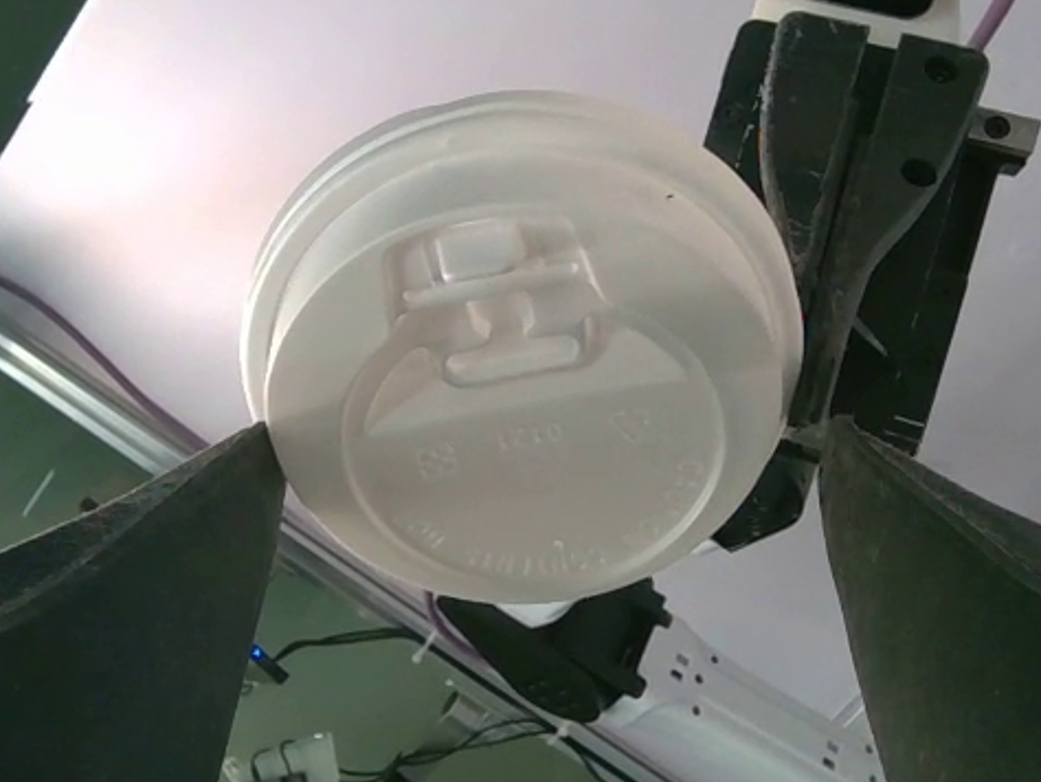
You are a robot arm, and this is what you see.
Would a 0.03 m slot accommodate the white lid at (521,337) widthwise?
No
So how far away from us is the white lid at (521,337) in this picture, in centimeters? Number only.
13.1
